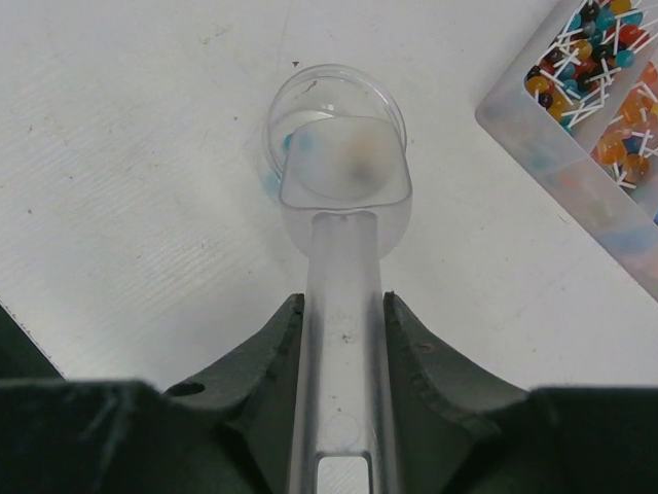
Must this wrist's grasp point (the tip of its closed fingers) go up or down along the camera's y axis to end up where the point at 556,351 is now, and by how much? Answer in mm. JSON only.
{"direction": "down", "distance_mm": 64}

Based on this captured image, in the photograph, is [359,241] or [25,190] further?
[25,190]

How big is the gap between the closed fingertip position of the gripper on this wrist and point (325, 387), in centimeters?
3.9

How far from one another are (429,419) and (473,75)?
0.347 metres

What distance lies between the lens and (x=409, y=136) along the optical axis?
1.081 feet

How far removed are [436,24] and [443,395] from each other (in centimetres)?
35.0

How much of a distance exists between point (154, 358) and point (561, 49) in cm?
37.0

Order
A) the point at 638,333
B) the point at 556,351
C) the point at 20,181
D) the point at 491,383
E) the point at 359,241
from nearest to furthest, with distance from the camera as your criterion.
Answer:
1. the point at 491,383
2. the point at 359,241
3. the point at 20,181
4. the point at 556,351
5. the point at 638,333

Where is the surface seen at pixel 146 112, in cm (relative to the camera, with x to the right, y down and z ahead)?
(-11.4, -8.4, 28.4)

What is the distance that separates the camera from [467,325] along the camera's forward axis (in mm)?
323

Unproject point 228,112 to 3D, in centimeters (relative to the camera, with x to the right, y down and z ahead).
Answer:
(-6.6, -8.9, 29.8)

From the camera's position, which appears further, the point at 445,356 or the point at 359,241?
the point at 359,241

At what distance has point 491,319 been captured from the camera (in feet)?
1.080

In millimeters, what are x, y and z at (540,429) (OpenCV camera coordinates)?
(16, 14, 33)

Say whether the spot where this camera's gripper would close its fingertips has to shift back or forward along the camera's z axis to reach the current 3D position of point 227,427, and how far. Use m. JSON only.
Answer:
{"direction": "back", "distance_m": 0.097}

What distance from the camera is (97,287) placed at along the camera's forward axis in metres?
0.266

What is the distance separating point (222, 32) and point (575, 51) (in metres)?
0.265

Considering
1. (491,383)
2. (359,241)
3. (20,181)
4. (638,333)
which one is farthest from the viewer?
(638,333)

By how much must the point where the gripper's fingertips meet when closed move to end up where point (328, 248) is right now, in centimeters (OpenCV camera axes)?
(-0.6, -1.9, 0.5)

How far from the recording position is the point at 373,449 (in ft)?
0.336

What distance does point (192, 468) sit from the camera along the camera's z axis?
0.166 ft

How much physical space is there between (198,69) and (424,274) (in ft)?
0.681

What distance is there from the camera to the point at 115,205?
0.898 feet

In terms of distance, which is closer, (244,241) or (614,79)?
(244,241)

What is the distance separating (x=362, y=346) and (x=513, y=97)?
25.2 centimetres

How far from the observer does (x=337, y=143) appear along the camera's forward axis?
18.8 centimetres

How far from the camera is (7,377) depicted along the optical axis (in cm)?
25.1
